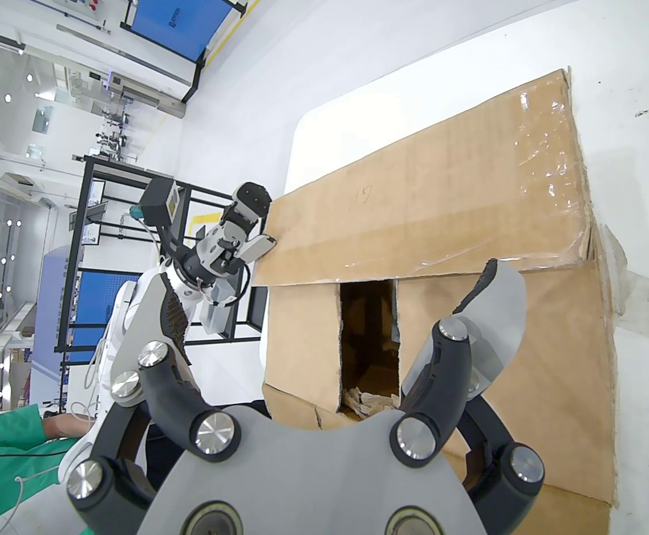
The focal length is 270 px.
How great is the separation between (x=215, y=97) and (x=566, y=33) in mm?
3914

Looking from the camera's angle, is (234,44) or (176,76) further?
(176,76)

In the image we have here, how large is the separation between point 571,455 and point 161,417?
0.195 metres

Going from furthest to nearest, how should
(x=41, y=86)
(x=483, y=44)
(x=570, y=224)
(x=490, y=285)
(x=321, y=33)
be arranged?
(x=41, y=86), (x=321, y=33), (x=483, y=44), (x=570, y=224), (x=490, y=285)

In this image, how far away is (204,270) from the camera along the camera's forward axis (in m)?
0.377

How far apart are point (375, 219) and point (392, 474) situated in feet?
0.681

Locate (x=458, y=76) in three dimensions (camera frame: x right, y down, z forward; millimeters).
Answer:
(184, -264, 350)

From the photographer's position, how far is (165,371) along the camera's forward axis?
76 millimetres

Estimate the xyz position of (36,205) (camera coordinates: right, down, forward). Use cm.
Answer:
(-457.8, -95.6, 401.1)

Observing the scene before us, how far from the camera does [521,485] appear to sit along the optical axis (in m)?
0.065

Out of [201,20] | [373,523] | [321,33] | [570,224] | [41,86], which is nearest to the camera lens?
[373,523]

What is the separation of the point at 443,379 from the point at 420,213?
0.528 feet

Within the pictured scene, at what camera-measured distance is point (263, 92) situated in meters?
2.298

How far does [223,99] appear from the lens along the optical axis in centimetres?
302.6

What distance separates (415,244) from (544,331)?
99mm

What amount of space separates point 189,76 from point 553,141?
4.924 meters

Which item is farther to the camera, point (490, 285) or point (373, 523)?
point (490, 285)

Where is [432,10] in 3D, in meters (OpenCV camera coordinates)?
(0.494, -1.183, 1.119)

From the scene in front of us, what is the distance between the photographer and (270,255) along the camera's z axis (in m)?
0.358

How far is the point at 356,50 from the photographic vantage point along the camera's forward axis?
149.1 cm

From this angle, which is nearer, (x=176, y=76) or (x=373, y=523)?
(x=373, y=523)

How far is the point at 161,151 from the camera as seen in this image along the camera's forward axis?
13.473ft

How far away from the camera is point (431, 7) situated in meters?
1.124
